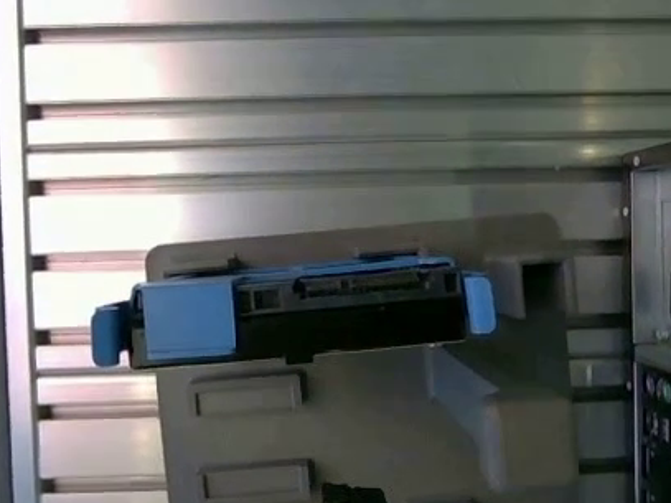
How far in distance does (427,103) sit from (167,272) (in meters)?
0.163

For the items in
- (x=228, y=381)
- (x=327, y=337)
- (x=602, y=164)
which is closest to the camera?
(x=327, y=337)

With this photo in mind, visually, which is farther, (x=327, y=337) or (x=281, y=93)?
(x=281, y=93)

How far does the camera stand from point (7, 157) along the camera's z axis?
33.5 cm

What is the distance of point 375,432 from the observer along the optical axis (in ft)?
1.119

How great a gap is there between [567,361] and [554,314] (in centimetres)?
2.7

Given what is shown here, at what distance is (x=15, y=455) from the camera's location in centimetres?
33.9

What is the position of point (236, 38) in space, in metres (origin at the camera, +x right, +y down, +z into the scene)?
(-0.052, -0.112, 0.342)

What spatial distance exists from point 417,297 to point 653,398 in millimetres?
199

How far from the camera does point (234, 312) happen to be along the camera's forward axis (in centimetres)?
18.7

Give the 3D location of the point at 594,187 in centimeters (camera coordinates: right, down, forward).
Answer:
(13.9, -3.5, 35.3)

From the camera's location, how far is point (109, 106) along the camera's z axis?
1.112ft

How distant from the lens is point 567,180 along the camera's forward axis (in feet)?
1.157

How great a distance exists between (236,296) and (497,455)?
97 mm

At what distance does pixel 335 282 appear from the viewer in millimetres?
194

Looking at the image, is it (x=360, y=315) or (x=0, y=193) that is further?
(x=0, y=193)

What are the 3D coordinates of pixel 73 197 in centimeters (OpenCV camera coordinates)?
(-13.8, -2.9, 33.9)

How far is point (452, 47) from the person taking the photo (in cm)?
34.7

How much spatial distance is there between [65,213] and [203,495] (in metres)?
0.163

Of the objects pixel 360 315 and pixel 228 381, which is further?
pixel 228 381

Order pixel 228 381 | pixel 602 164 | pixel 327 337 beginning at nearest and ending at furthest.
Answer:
pixel 327 337 < pixel 228 381 < pixel 602 164

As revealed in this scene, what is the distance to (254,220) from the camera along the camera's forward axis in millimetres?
343
